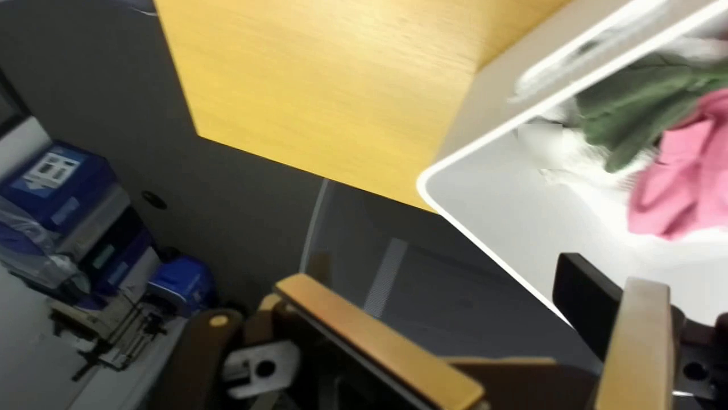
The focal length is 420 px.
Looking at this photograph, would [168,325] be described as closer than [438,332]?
No

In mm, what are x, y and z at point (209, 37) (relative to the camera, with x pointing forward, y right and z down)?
(531, -199, -216)

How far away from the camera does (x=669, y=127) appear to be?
32.0 centimetres

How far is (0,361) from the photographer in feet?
11.895

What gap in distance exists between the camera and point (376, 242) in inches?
99.20

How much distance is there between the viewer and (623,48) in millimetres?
228

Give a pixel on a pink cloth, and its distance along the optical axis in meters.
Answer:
(688, 170), 0.324 meters

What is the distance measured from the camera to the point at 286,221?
2910 millimetres

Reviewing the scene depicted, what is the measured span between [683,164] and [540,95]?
0.153 meters

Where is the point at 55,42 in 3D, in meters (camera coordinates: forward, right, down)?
(2.510, -1.867, -0.985)

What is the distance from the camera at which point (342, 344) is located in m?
0.088

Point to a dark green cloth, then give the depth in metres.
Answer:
(649, 102), 0.322 metres

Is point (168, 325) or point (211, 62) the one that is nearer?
point (211, 62)

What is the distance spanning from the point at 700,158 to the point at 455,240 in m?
2.006

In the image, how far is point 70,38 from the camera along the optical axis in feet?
7.956

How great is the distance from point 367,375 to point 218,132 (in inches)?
25.97

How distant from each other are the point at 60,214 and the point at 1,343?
4.729 feet

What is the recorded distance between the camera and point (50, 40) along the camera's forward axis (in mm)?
2511

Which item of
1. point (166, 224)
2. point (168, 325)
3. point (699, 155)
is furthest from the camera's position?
point (168, 325)
